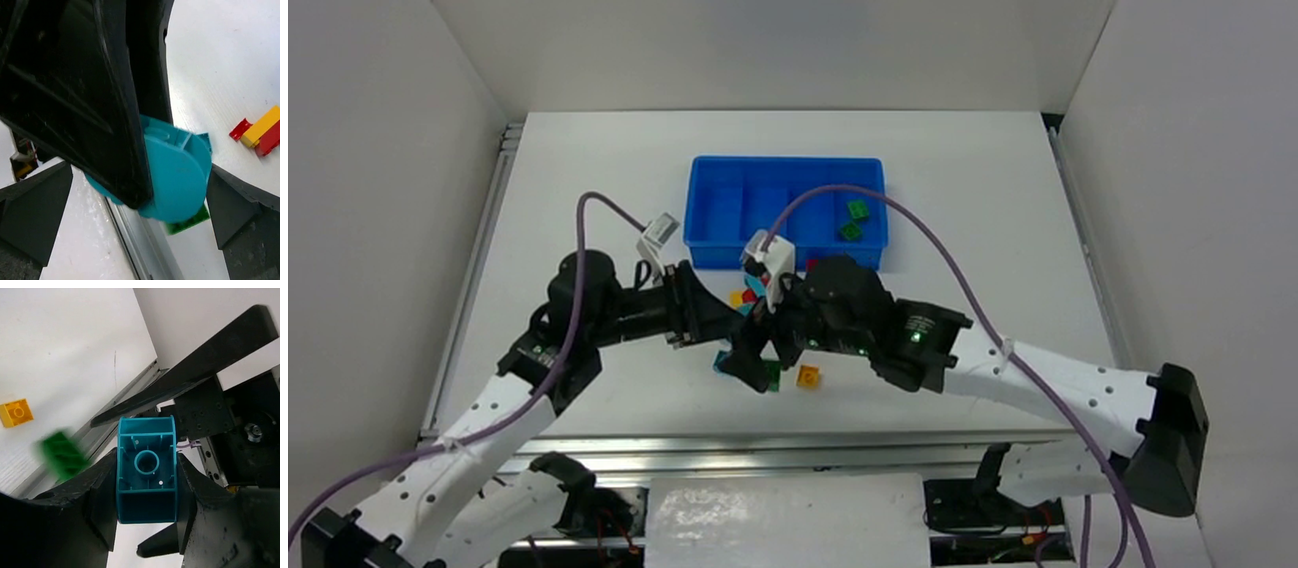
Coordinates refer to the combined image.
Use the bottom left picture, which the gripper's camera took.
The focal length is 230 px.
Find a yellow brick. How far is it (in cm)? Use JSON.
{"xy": [14, 412], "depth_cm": 30.1}
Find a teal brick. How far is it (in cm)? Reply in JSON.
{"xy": [146, 463], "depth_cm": 13.6}
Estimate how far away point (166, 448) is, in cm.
13.9
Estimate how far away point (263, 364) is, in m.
0.67
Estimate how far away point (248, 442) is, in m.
0.17
